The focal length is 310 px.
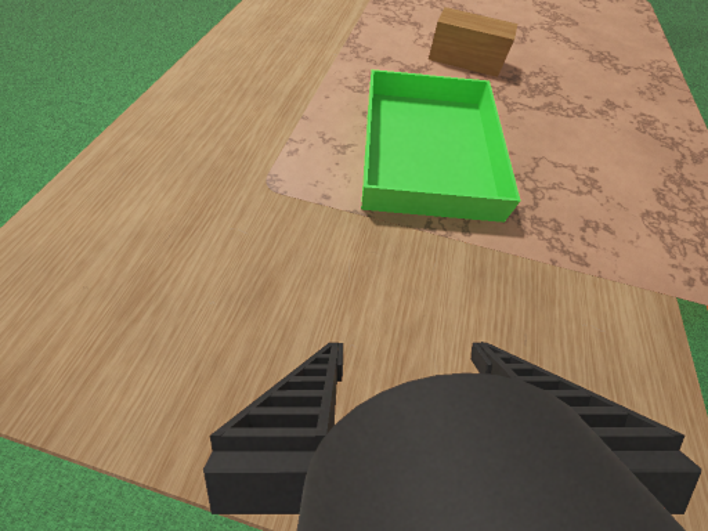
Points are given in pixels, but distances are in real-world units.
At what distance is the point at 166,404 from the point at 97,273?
0.366 feet

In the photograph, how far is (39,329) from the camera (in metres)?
0.20

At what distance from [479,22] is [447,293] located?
0.33 meters

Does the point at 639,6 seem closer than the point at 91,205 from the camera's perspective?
No

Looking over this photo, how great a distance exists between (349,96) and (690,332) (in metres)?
1.71

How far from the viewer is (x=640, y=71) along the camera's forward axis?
1.315 feet

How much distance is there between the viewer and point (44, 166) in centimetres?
148.5

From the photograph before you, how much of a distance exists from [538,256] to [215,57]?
404mm

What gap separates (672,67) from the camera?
41.1cm

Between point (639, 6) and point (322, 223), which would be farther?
point (639, 6)

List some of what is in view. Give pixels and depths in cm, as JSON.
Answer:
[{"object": "block", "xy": [472, 42], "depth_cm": 35.4}, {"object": "tray", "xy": [436, 148], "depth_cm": 30.1}]

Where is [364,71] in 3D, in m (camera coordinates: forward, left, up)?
(0.364, -0.012, 0.228)

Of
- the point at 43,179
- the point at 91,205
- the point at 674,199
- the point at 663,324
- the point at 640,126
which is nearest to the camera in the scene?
the point at 663,324

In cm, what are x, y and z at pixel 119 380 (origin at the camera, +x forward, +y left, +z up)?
(18.7, 14.1, -7.0)

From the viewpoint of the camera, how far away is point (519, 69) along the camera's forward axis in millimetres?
385

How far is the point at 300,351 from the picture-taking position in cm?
20.2

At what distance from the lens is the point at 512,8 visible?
46.8 cm

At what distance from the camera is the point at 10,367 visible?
0.19m
